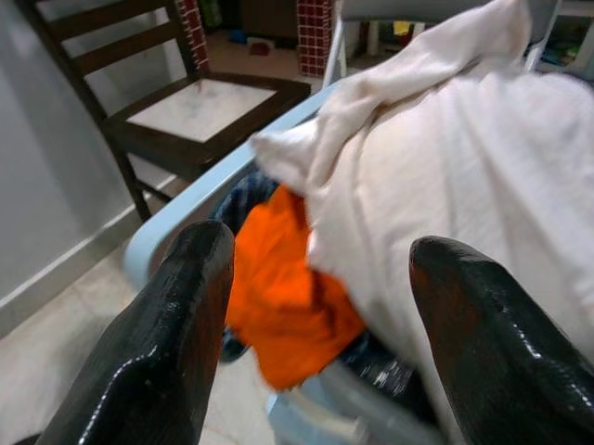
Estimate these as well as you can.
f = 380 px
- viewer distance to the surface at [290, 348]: 10.4 inches
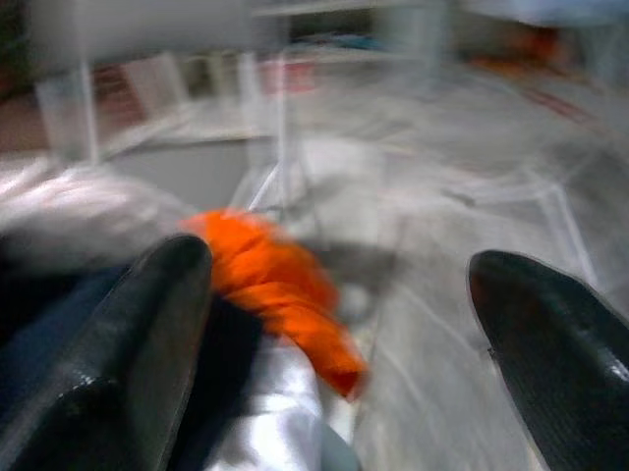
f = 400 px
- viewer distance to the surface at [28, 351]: 6.9 inches
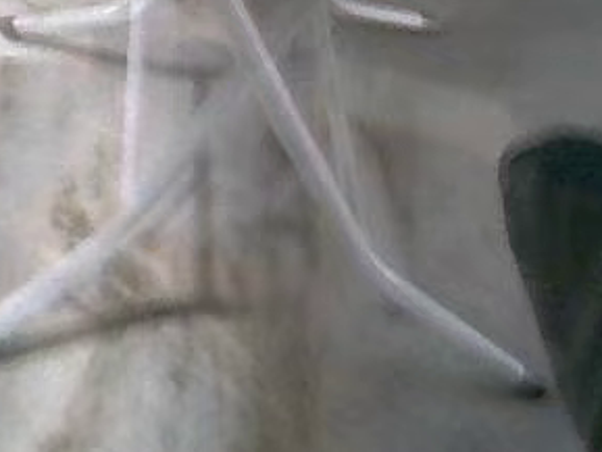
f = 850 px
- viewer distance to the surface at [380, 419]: 34.5 inches
